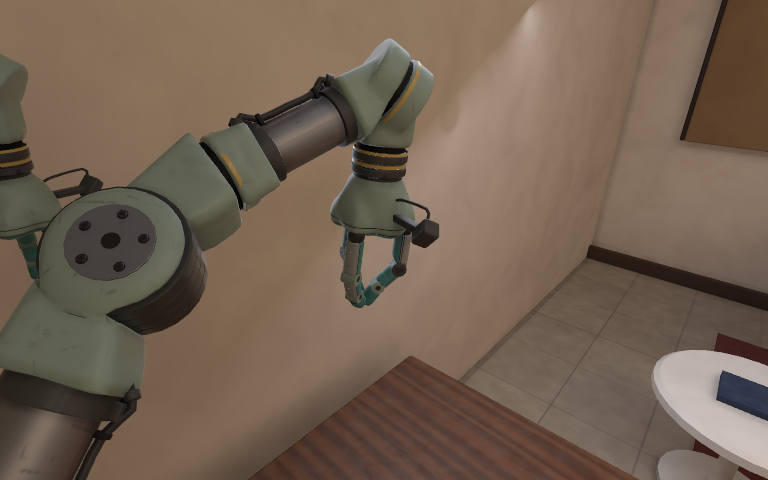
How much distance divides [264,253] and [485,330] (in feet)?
6.055

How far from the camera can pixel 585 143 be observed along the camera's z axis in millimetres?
3165

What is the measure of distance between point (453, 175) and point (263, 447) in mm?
1234

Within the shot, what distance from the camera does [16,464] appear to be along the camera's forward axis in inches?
9.51

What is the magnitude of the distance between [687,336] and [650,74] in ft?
7.063

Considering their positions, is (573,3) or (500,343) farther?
(500,343)

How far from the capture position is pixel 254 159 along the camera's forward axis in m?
0.347

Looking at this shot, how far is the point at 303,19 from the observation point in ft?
3.439

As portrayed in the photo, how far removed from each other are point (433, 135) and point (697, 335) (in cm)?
276.7

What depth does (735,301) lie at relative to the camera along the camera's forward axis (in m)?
3.595

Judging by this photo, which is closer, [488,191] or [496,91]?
[496,91]

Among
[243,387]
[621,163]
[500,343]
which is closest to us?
[243,387]

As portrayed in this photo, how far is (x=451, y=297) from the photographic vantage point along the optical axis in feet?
7.038

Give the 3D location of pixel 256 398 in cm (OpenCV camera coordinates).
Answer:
(-38.2, 47.4, 129.3)

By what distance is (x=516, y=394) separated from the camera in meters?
2.461

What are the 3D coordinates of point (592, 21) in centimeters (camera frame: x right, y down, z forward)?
(123.7, -129.6, 256.4)

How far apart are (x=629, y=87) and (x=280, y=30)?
365.5cm

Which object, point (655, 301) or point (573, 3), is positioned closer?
point (573, 3)

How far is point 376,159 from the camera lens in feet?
1.424

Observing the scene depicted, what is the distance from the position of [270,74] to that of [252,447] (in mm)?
1092

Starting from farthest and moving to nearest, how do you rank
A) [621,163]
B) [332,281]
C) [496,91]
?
[621,163], [496,91], [332,281]

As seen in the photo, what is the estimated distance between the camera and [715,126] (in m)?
3.354

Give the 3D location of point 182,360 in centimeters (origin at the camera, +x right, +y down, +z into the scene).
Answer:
(-49.4, 29.5, 105.9)
